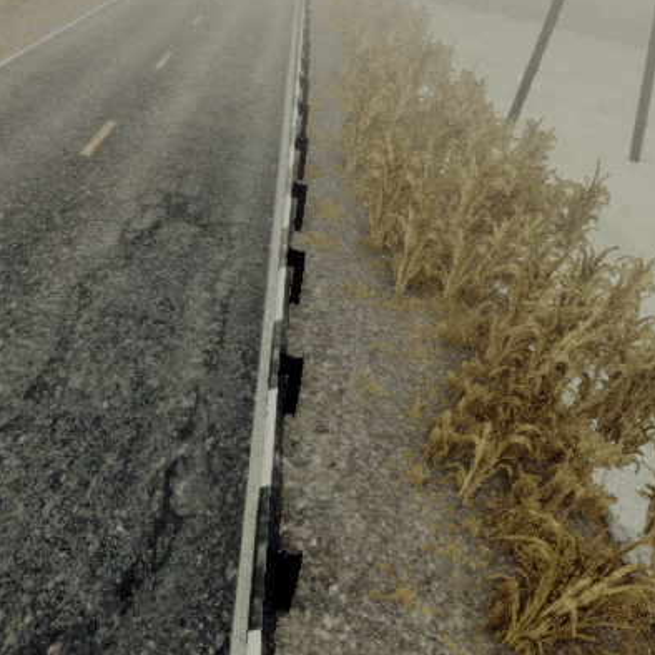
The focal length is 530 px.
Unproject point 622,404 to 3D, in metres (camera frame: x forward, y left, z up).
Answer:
(6.69, -3.60, -0.91)

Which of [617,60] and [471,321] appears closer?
[471,321]

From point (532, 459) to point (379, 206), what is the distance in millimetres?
4476

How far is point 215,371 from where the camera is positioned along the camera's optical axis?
6.13 metres

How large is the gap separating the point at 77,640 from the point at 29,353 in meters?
3.05

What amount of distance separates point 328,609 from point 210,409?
87.1 inches

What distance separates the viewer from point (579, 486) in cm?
572

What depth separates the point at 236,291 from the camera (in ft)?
23.9

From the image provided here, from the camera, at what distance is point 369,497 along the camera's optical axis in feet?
18.0

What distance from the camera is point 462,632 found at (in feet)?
15.4

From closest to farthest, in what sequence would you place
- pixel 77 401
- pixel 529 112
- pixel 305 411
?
pixel 77 401
pixel 305 411
pixel 529 112

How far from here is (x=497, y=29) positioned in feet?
108

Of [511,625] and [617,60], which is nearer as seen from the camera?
[511,625]

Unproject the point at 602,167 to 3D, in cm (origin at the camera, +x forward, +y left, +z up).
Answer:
(1596, -832, 492)

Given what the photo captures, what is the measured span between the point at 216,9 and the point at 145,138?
552 inches

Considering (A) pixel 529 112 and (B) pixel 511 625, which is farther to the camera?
(A) pixel 529 112

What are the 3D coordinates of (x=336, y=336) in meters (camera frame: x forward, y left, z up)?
(7.21, -0.11, -0.09)

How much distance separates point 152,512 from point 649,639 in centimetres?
456

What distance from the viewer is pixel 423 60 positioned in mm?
15432

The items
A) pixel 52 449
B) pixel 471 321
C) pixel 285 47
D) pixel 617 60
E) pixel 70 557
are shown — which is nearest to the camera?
pixel 70 557

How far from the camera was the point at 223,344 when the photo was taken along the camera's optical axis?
6.48m

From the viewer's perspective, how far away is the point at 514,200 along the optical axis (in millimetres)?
9116

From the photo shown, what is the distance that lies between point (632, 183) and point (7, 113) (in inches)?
632
